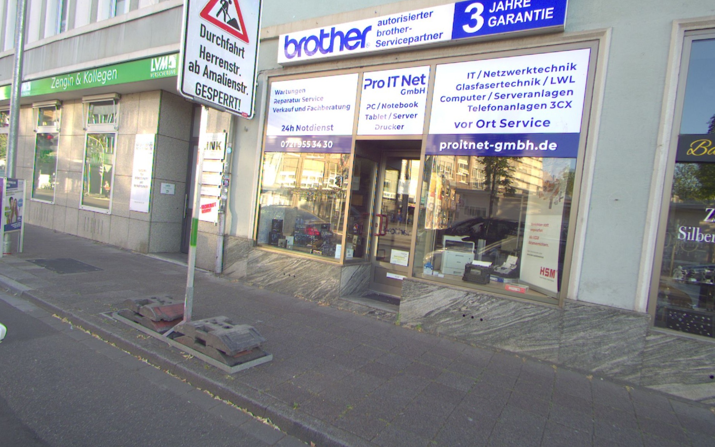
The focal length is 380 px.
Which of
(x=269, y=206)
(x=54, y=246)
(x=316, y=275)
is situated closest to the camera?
(x=316, y=275)

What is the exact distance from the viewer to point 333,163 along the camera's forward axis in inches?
316

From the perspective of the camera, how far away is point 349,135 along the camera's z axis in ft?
17.9

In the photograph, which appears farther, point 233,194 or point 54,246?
point 54,246

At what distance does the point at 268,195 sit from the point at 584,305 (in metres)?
4.89

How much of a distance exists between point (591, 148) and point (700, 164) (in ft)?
2.91

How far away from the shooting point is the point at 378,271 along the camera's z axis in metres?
6.03

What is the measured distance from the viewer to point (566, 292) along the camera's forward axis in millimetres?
3990

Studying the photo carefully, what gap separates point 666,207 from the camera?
11.8 ft

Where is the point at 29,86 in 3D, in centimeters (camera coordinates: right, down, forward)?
(-843, -337, 996)

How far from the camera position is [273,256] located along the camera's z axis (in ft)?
19.7

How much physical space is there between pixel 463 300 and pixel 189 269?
500 centimetres

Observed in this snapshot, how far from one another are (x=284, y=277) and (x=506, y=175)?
28.7 feet

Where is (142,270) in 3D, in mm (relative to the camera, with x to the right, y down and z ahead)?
(-3600, 760, 6408)

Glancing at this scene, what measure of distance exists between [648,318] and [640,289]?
0.91ft

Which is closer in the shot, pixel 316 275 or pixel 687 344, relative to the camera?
pixel 687 344

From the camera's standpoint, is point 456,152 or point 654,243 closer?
point 654,243

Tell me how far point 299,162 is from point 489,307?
15.7 feet

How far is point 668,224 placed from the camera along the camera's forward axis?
3559 mm

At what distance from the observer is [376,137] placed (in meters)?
5.20

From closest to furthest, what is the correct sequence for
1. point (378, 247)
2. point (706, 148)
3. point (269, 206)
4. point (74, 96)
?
1. point (706, 148)
2. point (378, 247)
3. point (269, 206)
4. point (74, 96)

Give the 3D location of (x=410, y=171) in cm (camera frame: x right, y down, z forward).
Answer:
(163, -153, 1157)

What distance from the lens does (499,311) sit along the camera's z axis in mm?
4257
